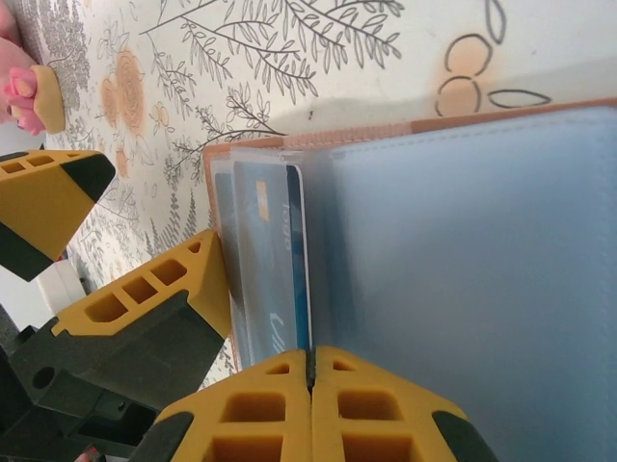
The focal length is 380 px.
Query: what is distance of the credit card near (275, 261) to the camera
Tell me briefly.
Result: About 11.4cm.
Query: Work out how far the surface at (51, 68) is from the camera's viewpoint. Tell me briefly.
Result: Close to 35.0cm.
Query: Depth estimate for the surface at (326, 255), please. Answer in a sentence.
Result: I'd say 10.7cm.
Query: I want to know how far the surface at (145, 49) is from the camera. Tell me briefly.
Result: About 18.5cm from the camera.
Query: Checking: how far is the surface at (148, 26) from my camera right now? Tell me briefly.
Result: Roughly 17.6cm from the viewpoint.
